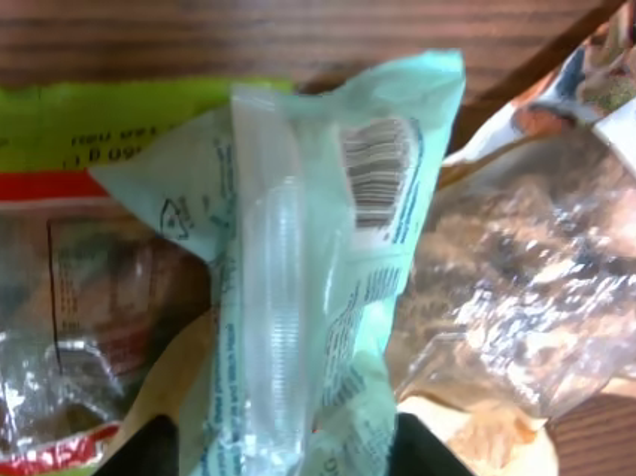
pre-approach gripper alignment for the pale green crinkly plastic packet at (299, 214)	right by 5mm, then up by 42mm
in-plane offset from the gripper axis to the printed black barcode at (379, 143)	right by 22mm, then up by 52mm
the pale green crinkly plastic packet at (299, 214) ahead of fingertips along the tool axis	15mm
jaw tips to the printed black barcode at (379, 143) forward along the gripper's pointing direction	30mm
